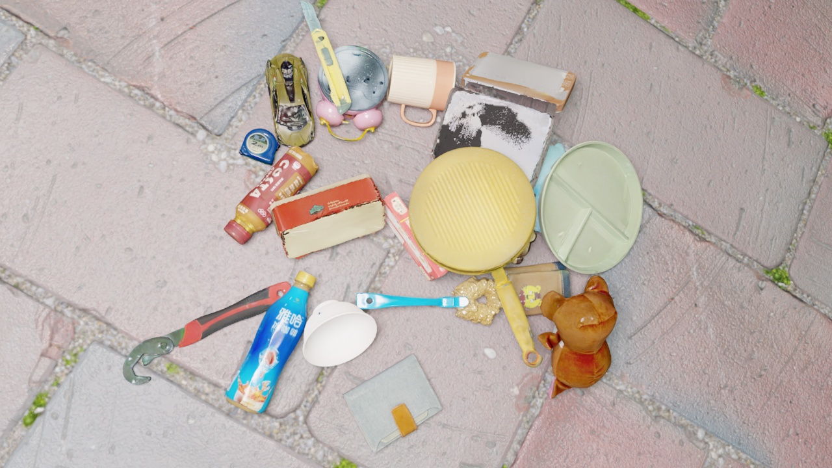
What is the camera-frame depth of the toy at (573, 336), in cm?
96.9
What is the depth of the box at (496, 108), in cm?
99.6
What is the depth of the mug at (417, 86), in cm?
102.1
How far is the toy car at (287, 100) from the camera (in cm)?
98.9
